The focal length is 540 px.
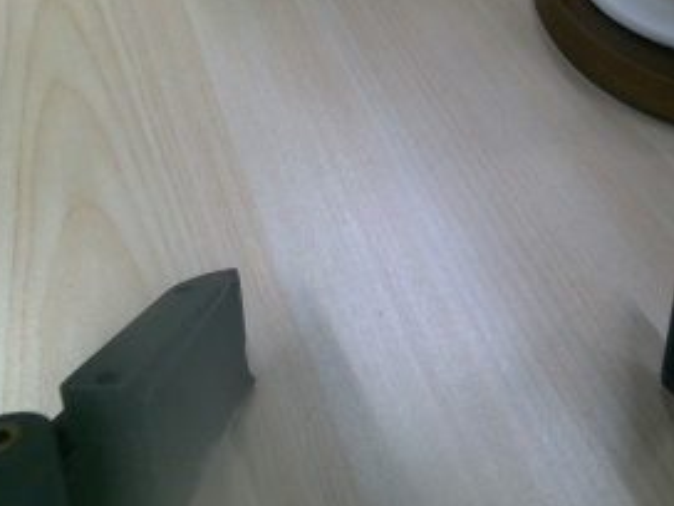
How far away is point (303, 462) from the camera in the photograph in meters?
0.095

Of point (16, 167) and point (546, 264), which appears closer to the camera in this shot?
point (546, 264)

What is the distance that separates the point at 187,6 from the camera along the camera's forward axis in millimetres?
166

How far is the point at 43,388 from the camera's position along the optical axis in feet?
0.359

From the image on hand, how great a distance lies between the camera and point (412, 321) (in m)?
0.106

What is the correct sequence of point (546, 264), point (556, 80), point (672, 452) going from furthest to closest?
point (556, 80) → point (546, 264) → point (672, 452)

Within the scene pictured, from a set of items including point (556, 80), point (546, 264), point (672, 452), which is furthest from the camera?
point (556, 80)

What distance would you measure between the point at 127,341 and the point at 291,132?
3.03 inches

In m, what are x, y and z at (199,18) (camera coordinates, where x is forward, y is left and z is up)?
(0.162, 0.039, 0.067)

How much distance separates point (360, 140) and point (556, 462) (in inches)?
3.29

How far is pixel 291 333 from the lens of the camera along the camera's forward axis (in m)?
0.108

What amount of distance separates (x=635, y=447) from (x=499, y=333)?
31 millimetres

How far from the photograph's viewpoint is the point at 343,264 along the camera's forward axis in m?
0.115

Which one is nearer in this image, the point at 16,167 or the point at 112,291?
the point at 112,291

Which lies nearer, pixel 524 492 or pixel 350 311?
pixel 524 492

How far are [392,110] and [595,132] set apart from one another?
0.165 feet

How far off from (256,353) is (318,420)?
1.8 cm

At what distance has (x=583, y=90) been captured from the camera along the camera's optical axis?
132 mm

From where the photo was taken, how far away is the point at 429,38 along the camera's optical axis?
0.148 meters

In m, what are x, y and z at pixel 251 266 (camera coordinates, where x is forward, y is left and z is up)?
(0.117, 0.018, -0.003)

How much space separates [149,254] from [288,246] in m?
0.030

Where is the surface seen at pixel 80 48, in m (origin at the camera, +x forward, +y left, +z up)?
(0.161, 0.070, 0.057)

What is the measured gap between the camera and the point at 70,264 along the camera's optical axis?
12.3 centimetres
